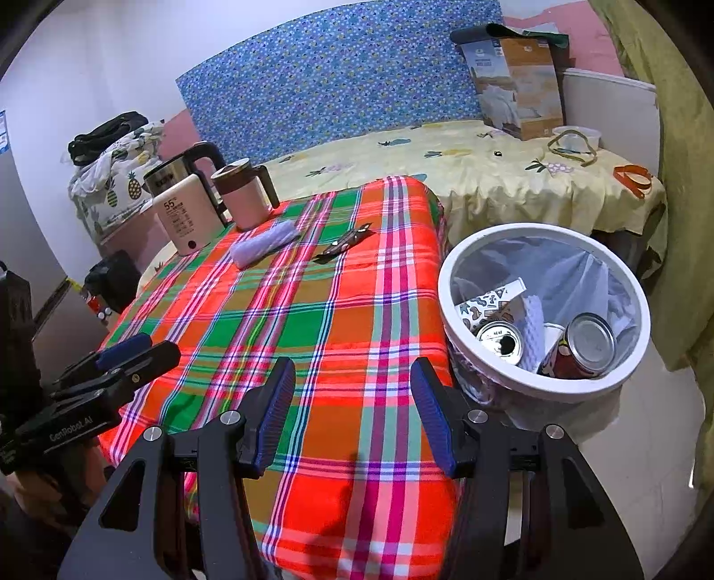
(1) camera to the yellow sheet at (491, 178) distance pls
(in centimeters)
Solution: 59.4 cm
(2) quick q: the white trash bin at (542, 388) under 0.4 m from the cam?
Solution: yes
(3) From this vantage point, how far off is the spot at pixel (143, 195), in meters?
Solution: 0.932 m
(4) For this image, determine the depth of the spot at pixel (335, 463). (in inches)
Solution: 6.4 in
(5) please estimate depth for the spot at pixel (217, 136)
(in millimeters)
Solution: 1344 mm
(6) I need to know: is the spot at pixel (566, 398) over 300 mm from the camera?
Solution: no
